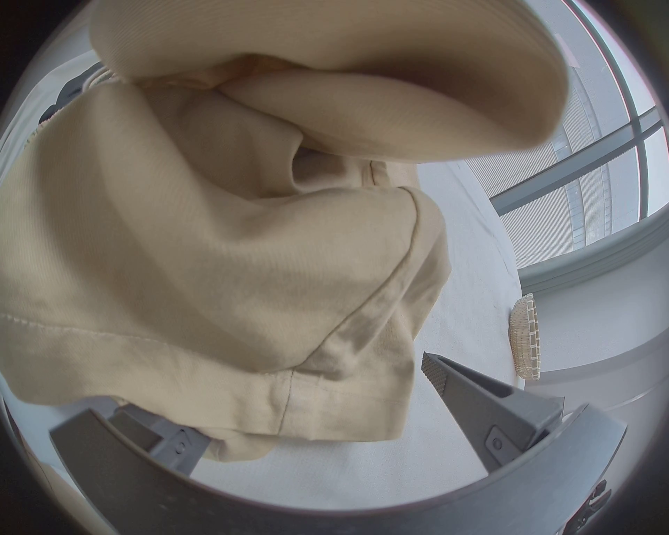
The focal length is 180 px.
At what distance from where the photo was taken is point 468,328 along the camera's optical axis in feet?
0.721

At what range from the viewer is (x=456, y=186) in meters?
0.384

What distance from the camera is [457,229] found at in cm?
29.3

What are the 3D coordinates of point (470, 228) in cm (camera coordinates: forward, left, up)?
(34.8, -31.7, 9.0)

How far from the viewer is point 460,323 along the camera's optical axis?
0.209m

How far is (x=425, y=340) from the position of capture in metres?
0.161

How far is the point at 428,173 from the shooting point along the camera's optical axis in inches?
11.73

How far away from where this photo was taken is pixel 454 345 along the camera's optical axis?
18.9 centimetres

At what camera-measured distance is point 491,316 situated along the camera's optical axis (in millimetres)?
287

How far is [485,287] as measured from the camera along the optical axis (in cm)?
30.6

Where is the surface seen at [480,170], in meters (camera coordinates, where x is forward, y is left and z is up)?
(0.915, -0.995, 0.654)
